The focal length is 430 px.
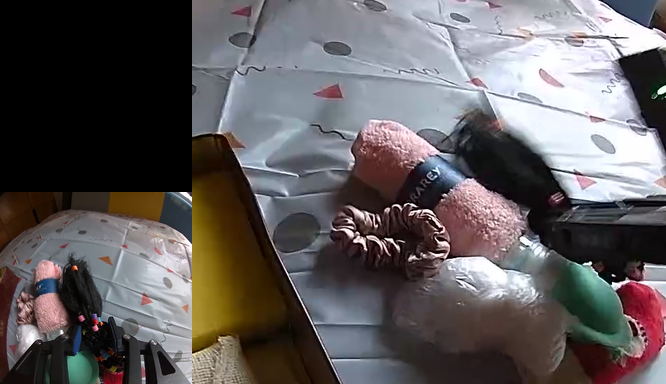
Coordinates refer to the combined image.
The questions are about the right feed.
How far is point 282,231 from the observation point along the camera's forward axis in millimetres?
255

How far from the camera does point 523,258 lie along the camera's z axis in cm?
24.8

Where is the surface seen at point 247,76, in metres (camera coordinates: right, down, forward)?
(-0.162, -0.113, 0.363)

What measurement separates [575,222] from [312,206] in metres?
0.163

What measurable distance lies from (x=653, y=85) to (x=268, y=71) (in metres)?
0.327

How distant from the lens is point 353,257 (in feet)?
0.817

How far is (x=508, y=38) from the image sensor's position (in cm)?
57.7

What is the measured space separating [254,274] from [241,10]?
0.394 meters

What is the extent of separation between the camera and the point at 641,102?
0.599 feet

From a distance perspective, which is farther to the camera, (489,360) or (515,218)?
(515,218)

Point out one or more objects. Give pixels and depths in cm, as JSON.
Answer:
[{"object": "pink scrunchie", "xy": [391, 237], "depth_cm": 25.5}, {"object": "patterned grey cloth", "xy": [291, 61], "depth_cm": 40.4}, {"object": "yellow sponge", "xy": [200, 263], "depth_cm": 18.7}, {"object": "red plush", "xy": [630, 347], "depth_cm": 23.9}]

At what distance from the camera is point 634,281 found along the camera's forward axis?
287 mm

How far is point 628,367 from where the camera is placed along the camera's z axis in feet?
0.752

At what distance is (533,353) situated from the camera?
206 mm

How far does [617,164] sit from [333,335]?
1.118 ft

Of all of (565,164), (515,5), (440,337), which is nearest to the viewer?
(440,337)

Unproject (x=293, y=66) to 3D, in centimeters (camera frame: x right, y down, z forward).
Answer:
(-12.8, -12.8, 39.6)

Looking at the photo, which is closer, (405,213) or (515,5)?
(405,213)
